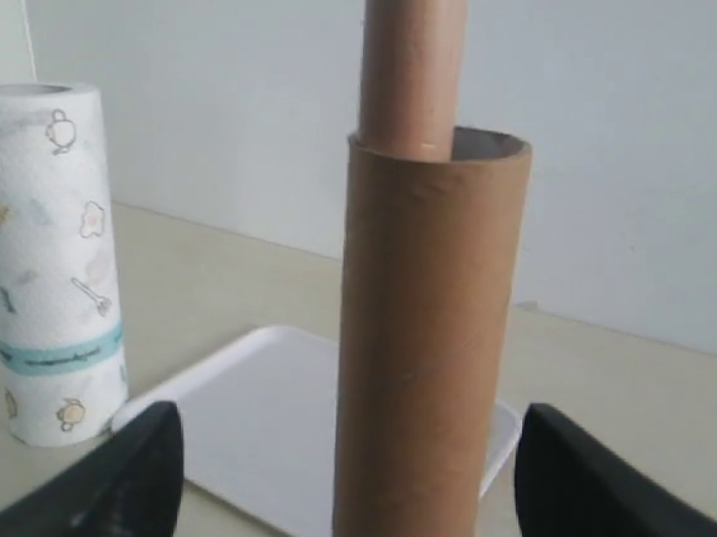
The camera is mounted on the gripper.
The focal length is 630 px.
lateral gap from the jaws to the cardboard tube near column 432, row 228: 1.9 cm to the right
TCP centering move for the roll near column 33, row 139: 18.8 cm to the left, then 1.9 cm up
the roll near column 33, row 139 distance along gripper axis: 27.9 cm
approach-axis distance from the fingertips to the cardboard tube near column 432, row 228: 4.9 cm
